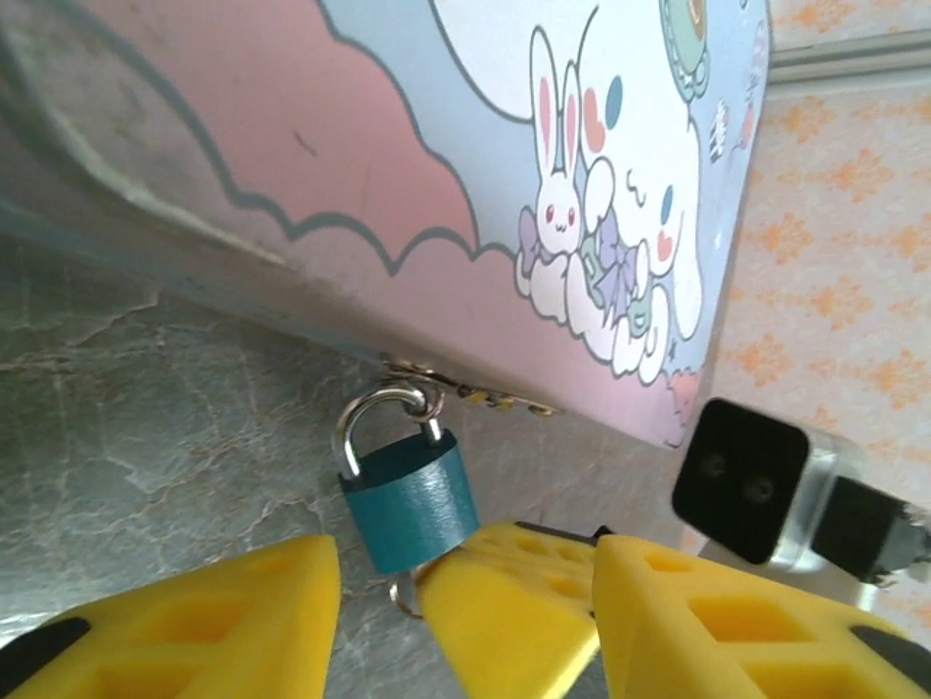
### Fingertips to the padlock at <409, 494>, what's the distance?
~2.3 cm.

